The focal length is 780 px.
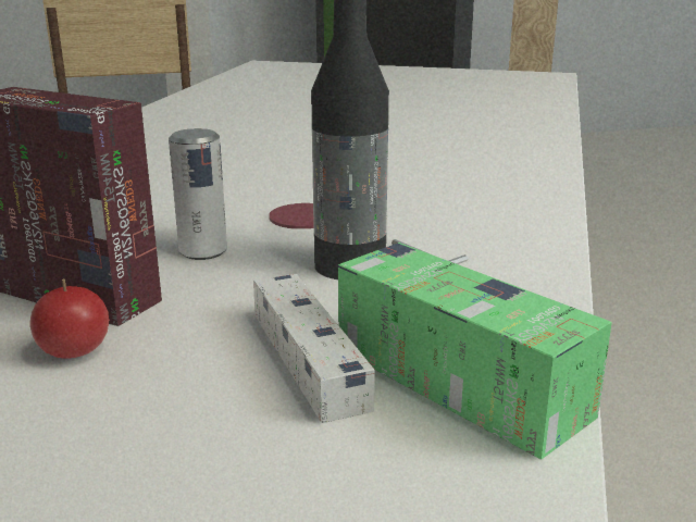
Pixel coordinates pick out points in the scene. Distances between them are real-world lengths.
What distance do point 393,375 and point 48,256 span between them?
0.340 m

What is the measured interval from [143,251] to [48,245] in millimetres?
85

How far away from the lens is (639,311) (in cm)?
230.1

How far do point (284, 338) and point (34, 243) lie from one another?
26.6 cm

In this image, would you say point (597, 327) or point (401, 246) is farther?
point (401, 246)

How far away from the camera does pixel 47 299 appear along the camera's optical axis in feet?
2.087

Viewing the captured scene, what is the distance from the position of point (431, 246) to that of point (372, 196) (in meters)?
0.142

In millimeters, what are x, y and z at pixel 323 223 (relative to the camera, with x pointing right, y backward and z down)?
(-25, -787, -38)

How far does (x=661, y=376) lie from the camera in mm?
1967

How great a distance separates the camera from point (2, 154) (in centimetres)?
70.1

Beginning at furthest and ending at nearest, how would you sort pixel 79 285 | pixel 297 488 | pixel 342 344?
pixel 79 285 > pixel 342 344 > pixel 297 488

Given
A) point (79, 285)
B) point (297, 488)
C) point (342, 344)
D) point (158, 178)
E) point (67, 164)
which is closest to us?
point (297, 488)

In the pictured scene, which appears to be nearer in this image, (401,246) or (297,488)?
(297,488)

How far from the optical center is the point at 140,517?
48.0 cm

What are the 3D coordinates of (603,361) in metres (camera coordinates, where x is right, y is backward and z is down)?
(0.180, -0.552, 0.071)

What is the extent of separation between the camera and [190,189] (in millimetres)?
815

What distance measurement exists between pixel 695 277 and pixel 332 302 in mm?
2100

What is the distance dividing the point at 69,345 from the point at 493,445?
34.2 centimetres

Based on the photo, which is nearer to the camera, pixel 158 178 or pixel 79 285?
pixel 79 285

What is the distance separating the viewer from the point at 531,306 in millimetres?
565

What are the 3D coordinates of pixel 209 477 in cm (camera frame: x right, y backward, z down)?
(-9.1, -51.4, 14.2)

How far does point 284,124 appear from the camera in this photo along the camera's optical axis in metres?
1.434

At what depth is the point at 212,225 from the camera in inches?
32.94
